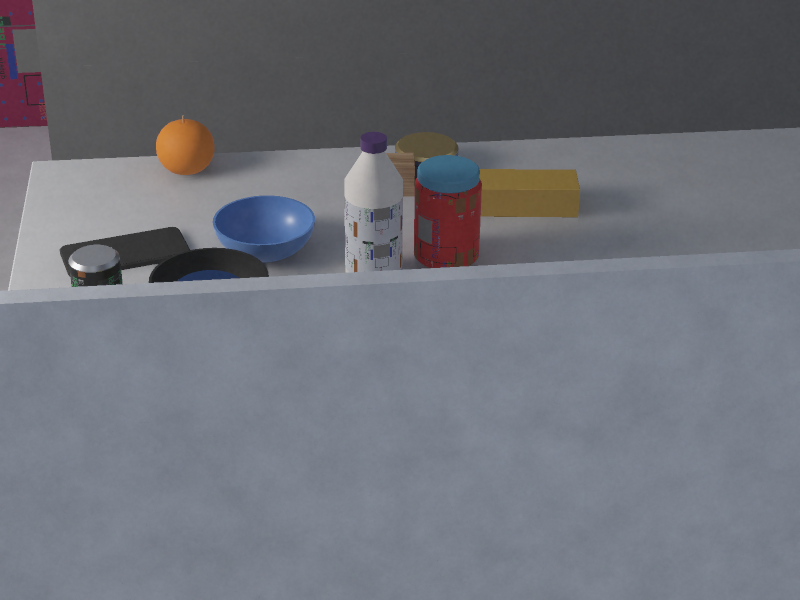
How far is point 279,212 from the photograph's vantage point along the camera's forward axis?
191.6 cm

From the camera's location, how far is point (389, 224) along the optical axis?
176.9 cm

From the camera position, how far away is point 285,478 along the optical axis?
134.0 cm

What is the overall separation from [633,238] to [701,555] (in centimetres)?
56.9

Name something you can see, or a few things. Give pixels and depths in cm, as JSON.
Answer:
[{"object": "block", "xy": [529, 193], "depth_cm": 194.3}, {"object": "bottle", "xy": [373, 209], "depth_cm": 175.2}]

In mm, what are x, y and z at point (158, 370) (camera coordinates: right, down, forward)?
(-199, 58, 1265)

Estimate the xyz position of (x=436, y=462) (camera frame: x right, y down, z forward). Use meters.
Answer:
(0.032, 0.143, 1.350)

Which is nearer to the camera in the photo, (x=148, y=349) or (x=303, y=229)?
(x=148, y=349)

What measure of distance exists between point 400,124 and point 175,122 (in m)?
0.51

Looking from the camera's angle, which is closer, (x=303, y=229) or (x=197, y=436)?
(x=197, y=436)

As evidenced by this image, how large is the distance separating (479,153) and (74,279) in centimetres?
70.3

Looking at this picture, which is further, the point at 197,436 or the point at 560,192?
the point at 560,192

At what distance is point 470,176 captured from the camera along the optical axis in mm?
1793

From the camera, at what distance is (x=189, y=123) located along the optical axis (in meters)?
2.02

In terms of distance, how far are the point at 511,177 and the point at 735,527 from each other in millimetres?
672

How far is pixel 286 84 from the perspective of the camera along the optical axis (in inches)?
93.53

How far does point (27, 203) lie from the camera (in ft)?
6.50

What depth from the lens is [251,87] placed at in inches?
93.37
